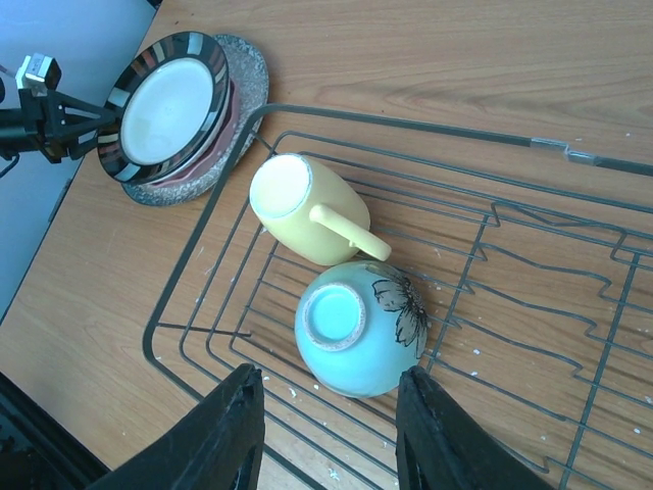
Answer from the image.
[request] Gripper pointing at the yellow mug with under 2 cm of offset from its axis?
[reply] No
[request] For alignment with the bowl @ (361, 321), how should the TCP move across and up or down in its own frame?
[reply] You'd move 2.3 cm to the right and 11.5 cm down.
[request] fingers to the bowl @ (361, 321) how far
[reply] Close to 20.4 cm.
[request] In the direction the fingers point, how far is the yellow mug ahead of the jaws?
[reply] The yellow mug is 21.2 cm ahead.
